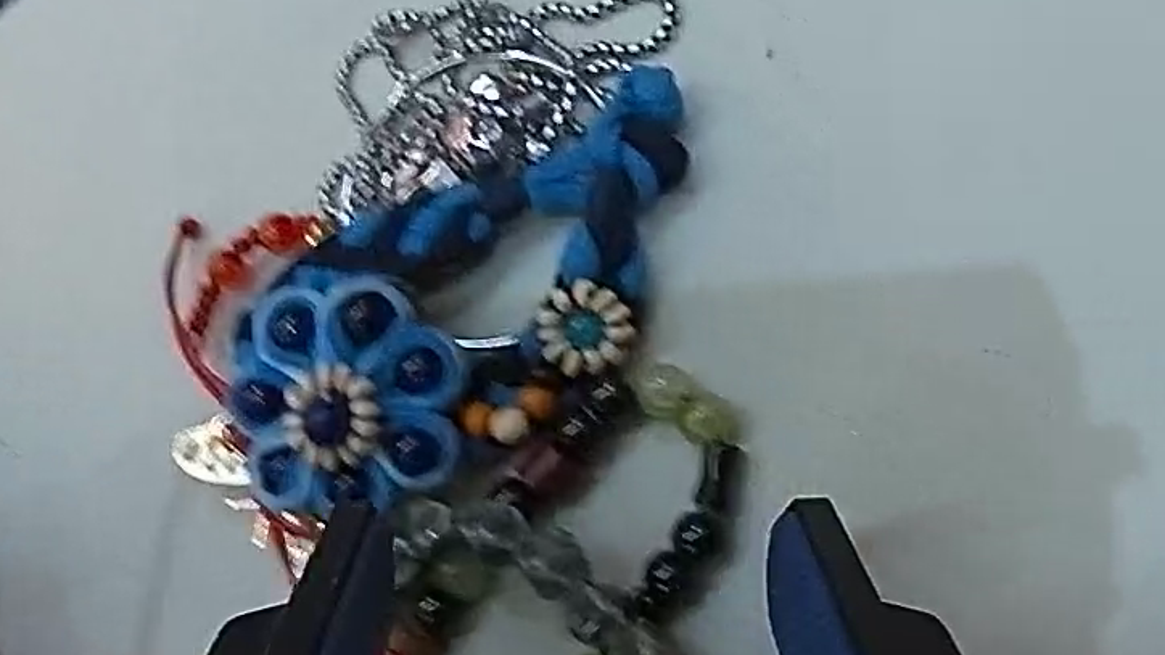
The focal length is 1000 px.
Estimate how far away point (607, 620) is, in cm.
13.7
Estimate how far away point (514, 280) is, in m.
0.163
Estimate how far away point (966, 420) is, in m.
0.131
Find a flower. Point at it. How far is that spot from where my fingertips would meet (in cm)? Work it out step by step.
Where the fingertips would meet: pixel (577, 551), depth ≈ 12.9 cm
Flower: pixel (584, 325), depth ≈ 14.8 cm
Ahead = object depth - fingertip depth = 14.8 - 12.9 = 1.9 cm
Right of the fingertips ≈ 0.1 cm
Down from the fingertips ≈ -2.9 cm
Total distance = sqrt(ahead^2 + right^2 + down^2) = sqrt(1.9^2 + 0.1^2 + (-2.9)^2) = 3.5 cm
